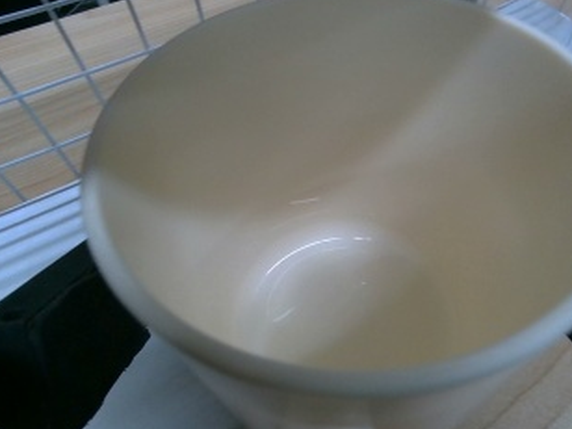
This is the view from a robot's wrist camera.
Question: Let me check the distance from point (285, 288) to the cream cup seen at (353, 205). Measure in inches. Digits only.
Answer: 1.4

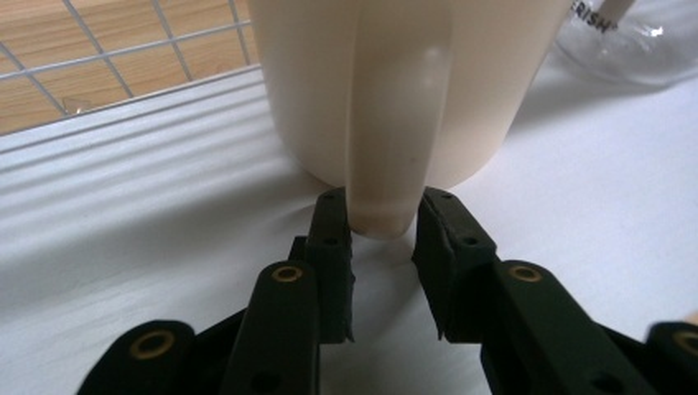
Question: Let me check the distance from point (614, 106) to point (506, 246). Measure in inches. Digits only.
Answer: 3.3

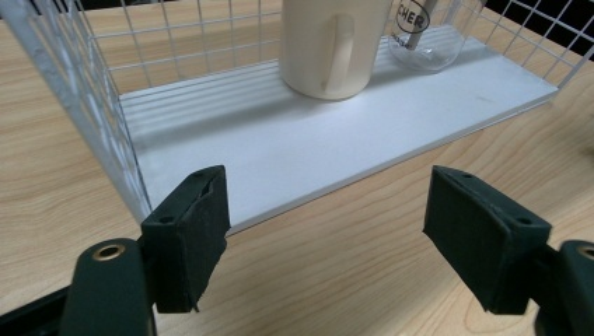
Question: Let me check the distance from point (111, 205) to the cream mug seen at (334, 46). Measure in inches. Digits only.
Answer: 7.1

